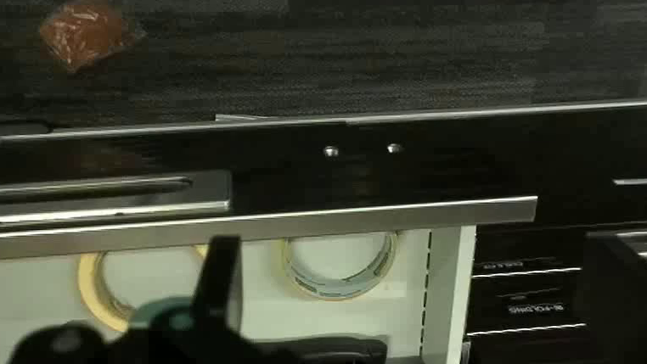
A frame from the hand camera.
nearer the camera? the spot at (389, 256) or the spot at (64, 248) Answer: Out of the spot at (389, 256) and the spot at (64, 248), closest to the camera is the spot at (64, 248).
i need the depth for the spot at (407, 240)
No need to be exact. Answer: The camera is separated from the spot at (407, 240) by 485 millimetres.
What's the 3D distance the spot at (97, 260) to the spot at (389, 256)? No need to be exact. Answer: The direct distance between the spot at (97, 260) and the spot at (389, 256) works out to 218 millimetres.
What's the camera's distance to the spot at (97, 260)? No need to be exact. Answer: The camera sees the spot at (97, 260) at a depth of 447 millimetres.
The spot at (234, 218) and the spot at (225, 47): which is further from the camera? Answer: In this photo, of the spot at (234, 218) and the spot at (225, 47), the more distant one is the spot at (225, 47).
Range to the spot at (345, 277)? No need to be exact. Answer: Relative to the camera, the spot at (345, 277) sits at a depth of 487 millimetres.
